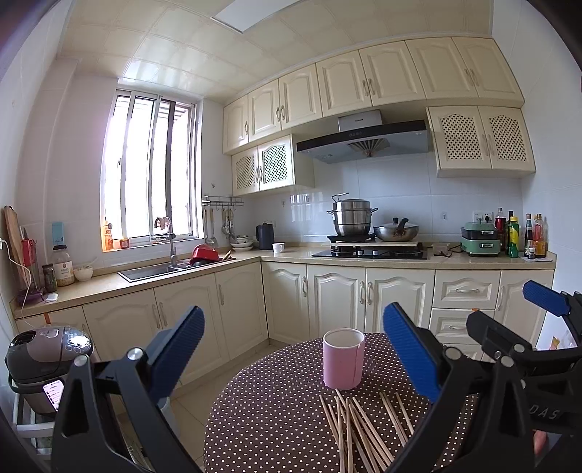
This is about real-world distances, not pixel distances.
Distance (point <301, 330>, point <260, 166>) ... 4.7 feet
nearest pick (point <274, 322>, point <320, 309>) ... point <320, 309>
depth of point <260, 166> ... 6.3 feet
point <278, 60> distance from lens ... 4.4 feet
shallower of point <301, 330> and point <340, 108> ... point <340, 108>
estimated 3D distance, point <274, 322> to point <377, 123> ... 5.4 feet
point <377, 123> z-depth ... 4.1 feet
